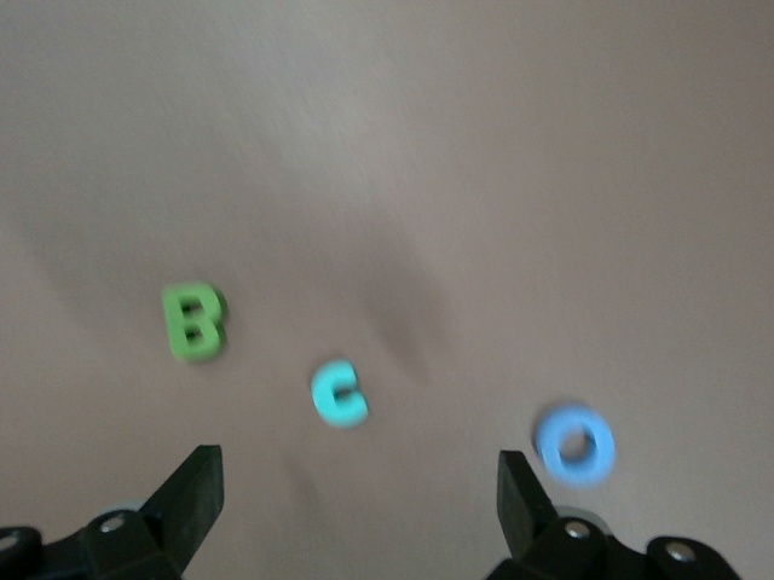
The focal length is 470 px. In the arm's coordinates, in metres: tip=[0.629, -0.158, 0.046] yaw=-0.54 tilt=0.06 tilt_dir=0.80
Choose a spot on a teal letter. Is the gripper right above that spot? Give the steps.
Teal letter: at (340, 404)
Going straight down, the gripper lands at: (367, 428)
Offset right in the image ≈ -0.010 m
Offset up in the image ≈ 0.014 m
Image right, in the arm's axes = (cos(yaw), sin(yaw)) = (cos(-0.54), sin(-0.54)) = (0.858, -0.514)
Image up, in the arm's axes = (-sin(yaw), cos(yaw)) = (0.514, 0.858)
Move = offset right × image right + offset up × image up = -0.010 × (0.858, -0.514) + 0.014 × (0.514, 0.858) = (-0.001, 0.017) m
New position = tip + move = (0.629, -0.158) + (-0.001, 0.017) = (0.628, -0.141) m
Distance to move = √((-0.001)² + 0.017²) = 0.017 m
Lined up (within 0.02 m)? 0.017 < 0.02, so yes
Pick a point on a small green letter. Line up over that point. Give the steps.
Small green letter: at (195, 307)
Going straight down, the gripper lands at: (367, 428)
Offset right in the image ≈ -0.076 m
Offset up in the image ≈ 0.057 m
Image right, in the arm's axes = (cos(yaw), sin(yaw)) = (cos(-0.54), sin(-0.54)) = (0.858, -0.514)
Image up, in the arm's axes = (-sin(yaw), cos(yaw)) = (0.514, 0.858)
Move = offset right × image right + offset up × image up = -0.076 × (0.858, -0.514) + 0.057 × (0.514, 0.858) = (-0.036, 0.088) m
New position = tip + move = (0.629, -0.158) + (-0.036, 0.088) = (0.593, -0.070) m
Distance to move = √((-0.036)² + 0.088²) = 0.095 m
Already lined up (within 0.02 m)? 0.095 ≥ 0.02, so no
